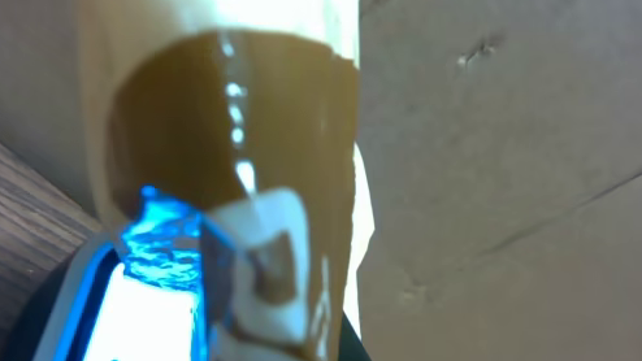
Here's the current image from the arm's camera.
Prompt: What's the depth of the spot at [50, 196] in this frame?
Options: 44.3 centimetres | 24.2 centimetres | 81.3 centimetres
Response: 24.2 centimetres

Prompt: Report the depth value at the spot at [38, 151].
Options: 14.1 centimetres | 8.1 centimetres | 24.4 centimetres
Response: 24.4 centimetres

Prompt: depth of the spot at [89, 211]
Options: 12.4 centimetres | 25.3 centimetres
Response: 25.3 centimetres

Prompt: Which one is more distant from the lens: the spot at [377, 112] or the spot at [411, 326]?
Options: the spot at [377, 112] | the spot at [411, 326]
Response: the spot at [411, 326]

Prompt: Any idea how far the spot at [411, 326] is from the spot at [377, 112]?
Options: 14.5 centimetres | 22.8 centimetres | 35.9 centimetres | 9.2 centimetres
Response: 14.5 centimetres

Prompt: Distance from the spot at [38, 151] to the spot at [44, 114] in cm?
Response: 2.4 centimetres.

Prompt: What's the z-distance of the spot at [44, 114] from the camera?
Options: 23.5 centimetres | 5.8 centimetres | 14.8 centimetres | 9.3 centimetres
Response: 23.5 centimetres

